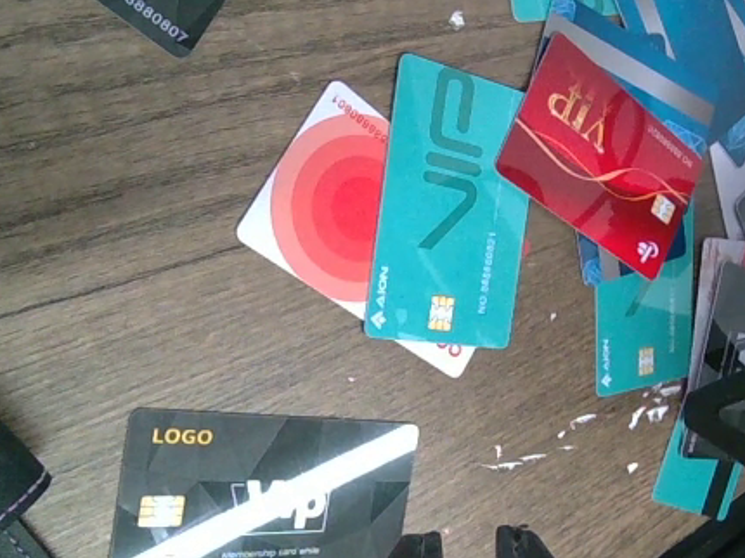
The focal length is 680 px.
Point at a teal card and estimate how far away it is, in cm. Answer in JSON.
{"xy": [446, 274], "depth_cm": 21.8}
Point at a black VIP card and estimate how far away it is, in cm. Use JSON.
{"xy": [238, 505], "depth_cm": 19.1}
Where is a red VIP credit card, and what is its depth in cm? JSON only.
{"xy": [584, 149], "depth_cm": 24.1}
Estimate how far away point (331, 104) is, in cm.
19.2
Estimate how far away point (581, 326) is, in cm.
25.3
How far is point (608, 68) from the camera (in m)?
0.243
